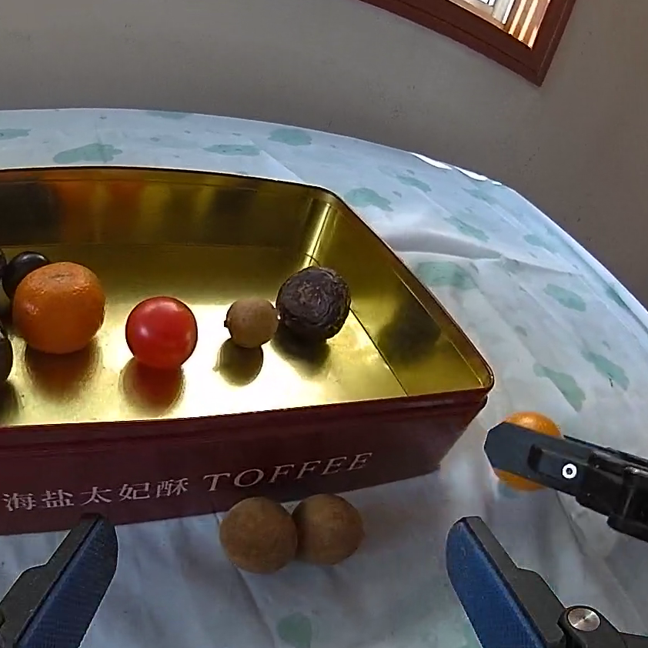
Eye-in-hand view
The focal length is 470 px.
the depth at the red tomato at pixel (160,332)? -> Approximately 183 millimeters
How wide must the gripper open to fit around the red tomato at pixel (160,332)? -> Approximately 29 millimeters
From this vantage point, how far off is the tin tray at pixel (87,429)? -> Approximately 109 millimeters
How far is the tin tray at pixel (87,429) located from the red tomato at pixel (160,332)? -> Approximately 80 millimeters
